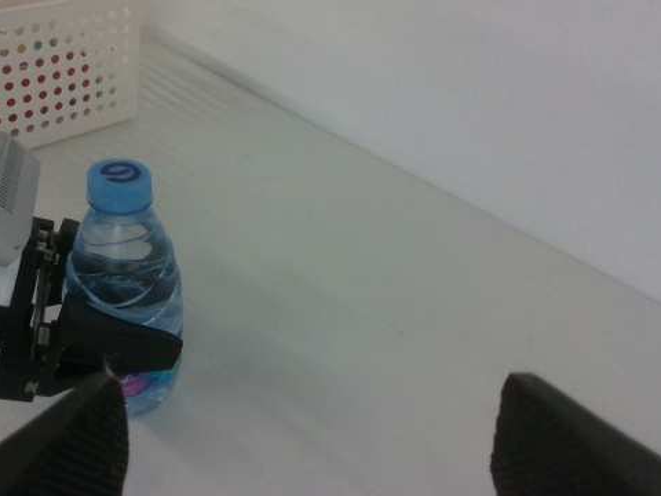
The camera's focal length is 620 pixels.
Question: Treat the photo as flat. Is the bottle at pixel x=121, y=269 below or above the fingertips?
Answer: above

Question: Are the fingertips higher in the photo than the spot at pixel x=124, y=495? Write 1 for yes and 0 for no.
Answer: 1

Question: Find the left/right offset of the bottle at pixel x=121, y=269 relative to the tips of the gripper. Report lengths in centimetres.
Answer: 8.8 cm left

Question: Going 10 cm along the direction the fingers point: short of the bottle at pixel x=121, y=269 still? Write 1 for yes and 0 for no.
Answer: 1

